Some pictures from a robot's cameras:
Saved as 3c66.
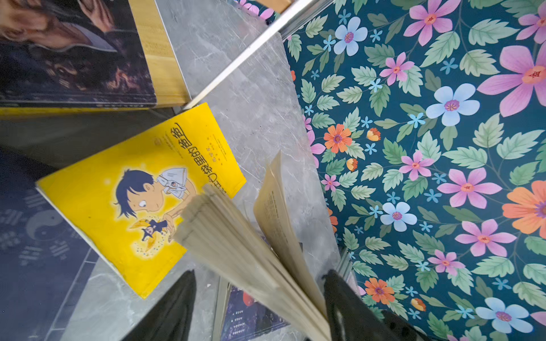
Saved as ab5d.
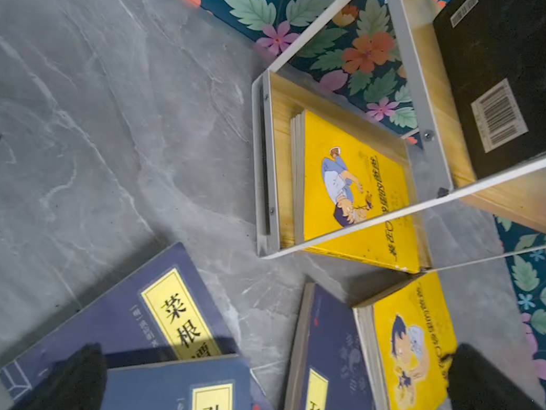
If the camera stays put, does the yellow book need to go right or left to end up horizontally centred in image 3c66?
right

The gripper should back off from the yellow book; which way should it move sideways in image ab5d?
left

